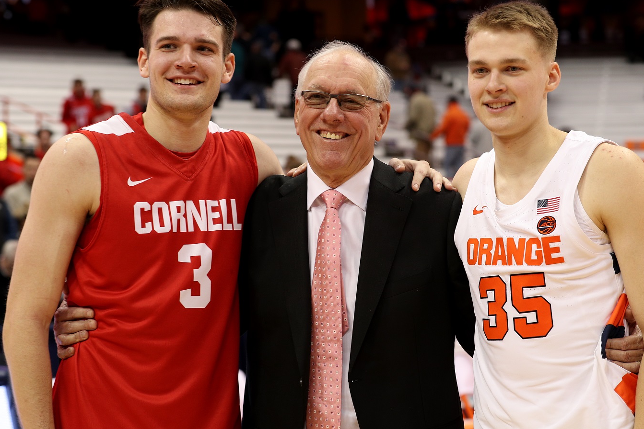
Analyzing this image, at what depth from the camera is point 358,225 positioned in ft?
8.68

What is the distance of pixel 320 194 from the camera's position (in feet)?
8.81

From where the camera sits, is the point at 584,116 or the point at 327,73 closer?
the point at 327,73

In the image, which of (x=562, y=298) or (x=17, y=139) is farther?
(x=17, y=139)

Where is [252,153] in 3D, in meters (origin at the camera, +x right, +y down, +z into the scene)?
(-0.27, -0.24, 2.88)

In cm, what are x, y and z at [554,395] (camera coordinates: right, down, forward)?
(71, 56, 225)

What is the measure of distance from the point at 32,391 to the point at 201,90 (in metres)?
1.15

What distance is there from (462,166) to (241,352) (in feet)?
9.55

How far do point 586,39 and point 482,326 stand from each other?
2370 cm

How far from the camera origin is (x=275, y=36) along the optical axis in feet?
56.8

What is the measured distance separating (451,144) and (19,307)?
1120cm

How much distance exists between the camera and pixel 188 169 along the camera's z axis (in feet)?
8.62

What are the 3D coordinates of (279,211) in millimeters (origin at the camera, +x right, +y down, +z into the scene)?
(-156, -11, 2687)

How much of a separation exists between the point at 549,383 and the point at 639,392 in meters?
0.26

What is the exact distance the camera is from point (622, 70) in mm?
21009

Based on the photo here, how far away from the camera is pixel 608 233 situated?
2.24 metres

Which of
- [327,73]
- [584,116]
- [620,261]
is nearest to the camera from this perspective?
[620,261]

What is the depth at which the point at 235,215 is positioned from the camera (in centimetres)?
268

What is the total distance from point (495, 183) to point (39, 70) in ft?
49.1

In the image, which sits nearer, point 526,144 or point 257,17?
point 526,144

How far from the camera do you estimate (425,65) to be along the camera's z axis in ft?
72.1

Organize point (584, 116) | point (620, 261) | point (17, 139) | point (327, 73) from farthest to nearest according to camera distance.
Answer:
point (584, 116)
point (17, 139)
point (327, 73)
point (620, 261)

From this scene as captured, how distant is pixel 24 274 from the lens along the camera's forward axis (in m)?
2.41
